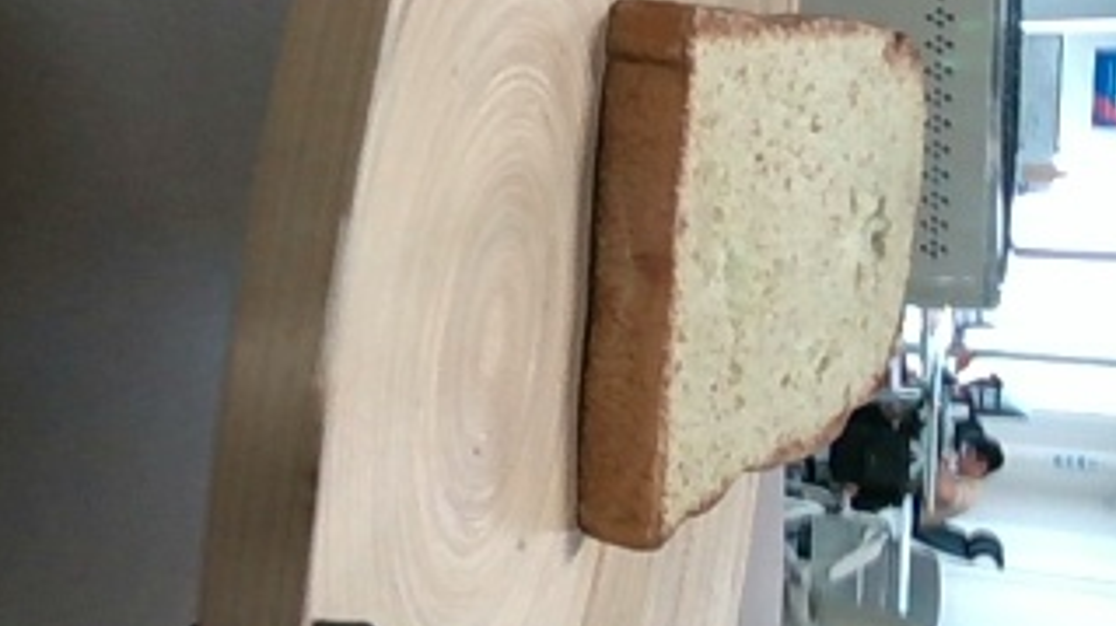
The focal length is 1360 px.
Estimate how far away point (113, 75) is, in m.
0.276
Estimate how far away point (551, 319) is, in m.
0.266
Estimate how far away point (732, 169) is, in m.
0.288
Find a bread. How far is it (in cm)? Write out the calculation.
Location: (760, 138)
Opposite edges: (732, 482), (771, 19)
Apparent span = √((771 - 732)² + (482 - 19)²) = 465 px
Actual span ≈ 10.4 cm
Depth = focal length · actual span / apparent span = 1360 · 10.4 / 465 = 30.4 cm
